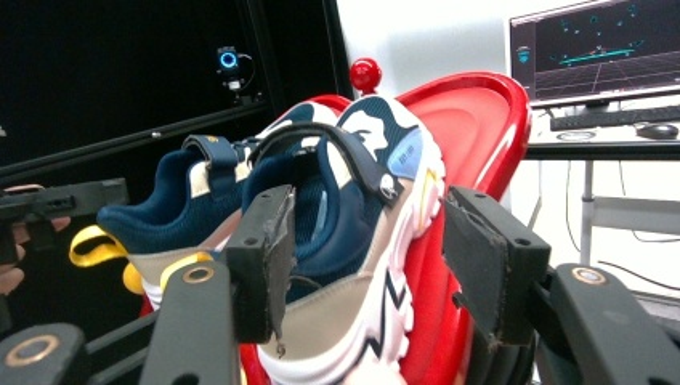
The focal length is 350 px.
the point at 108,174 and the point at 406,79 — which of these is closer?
the point at 108,174

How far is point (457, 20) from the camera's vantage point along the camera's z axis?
142.6 cm

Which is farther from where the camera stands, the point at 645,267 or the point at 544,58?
the point at 645,267

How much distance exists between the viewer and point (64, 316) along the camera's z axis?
104.8 centimetres

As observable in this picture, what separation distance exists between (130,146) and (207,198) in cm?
100.2

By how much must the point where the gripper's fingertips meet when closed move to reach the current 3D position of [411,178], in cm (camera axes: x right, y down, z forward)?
(3.6, -1.4, 10.3)

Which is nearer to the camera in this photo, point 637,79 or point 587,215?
point 637,79

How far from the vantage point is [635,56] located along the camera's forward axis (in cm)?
121.4

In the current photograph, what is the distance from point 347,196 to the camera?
16.6 cm

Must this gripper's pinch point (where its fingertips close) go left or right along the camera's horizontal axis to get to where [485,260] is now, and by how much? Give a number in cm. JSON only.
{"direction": "right", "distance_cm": 2.4}

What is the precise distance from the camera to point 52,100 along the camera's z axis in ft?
3.11

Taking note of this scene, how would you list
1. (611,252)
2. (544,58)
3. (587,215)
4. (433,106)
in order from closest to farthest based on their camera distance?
(433,106) < (544,58) < (587,215) < (611,252)

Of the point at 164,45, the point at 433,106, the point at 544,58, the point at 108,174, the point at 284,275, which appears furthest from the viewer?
the point at 544,58

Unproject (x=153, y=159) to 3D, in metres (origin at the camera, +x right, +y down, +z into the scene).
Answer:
(-0.612, -0.105, 1.144)

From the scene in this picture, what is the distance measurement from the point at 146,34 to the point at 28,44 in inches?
12.39

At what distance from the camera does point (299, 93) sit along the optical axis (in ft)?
5.13

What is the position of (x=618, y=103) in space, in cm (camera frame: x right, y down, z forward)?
(110.5, -34.9, 136.7)

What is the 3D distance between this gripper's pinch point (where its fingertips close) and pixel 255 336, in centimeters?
5.1

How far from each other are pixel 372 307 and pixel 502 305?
10.4 cm

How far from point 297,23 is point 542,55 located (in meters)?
0.98

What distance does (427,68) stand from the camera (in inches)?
62.10

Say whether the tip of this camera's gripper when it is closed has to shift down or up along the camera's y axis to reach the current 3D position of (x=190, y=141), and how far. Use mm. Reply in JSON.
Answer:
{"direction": "up", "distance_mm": 45}

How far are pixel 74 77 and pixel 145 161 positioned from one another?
0.963 ft

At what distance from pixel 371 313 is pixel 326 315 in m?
0.03

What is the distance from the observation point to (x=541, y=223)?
2000 mm

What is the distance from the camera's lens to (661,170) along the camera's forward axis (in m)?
1.52

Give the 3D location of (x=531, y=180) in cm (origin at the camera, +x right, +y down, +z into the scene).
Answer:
(108.7, -6.3, 195.7)
